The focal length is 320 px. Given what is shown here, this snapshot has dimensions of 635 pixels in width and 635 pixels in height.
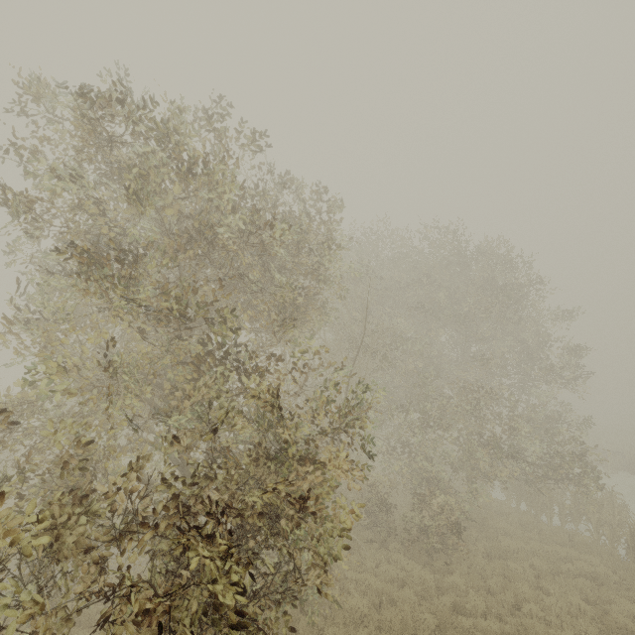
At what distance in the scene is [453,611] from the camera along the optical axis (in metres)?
9.70

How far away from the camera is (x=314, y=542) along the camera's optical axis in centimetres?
514

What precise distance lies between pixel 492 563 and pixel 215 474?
12755mm

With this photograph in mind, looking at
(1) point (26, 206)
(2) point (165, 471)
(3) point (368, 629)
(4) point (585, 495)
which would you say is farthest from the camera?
(4) point (585, 495)

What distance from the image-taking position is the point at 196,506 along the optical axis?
13.3 ft

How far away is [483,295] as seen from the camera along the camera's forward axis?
14898 millimetres

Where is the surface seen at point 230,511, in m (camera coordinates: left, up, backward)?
(1.12, -2.49, -4.08)

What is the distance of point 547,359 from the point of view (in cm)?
1681

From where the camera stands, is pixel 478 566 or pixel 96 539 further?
pixel 478 566

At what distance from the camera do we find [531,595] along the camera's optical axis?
964cm

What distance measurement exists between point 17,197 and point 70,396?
3.00 meters

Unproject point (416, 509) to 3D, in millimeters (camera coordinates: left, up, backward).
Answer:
(-3981, -7743, -12805)

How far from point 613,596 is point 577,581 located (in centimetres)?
90

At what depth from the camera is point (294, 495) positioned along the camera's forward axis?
517 centimetres

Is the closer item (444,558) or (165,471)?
(165,471)

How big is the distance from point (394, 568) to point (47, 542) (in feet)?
38.4

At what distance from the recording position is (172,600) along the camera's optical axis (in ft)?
11.6

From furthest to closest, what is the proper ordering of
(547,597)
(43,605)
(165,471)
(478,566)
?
(478,566)
(547,597)
(165,471)
(43,605)

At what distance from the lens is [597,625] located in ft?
29.7

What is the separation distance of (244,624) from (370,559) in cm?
1090

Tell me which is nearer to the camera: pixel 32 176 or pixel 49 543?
pixel 49 543

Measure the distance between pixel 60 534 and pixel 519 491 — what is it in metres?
21.8

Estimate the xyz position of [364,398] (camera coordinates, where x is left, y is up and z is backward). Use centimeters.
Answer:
(-83, -143, -562)
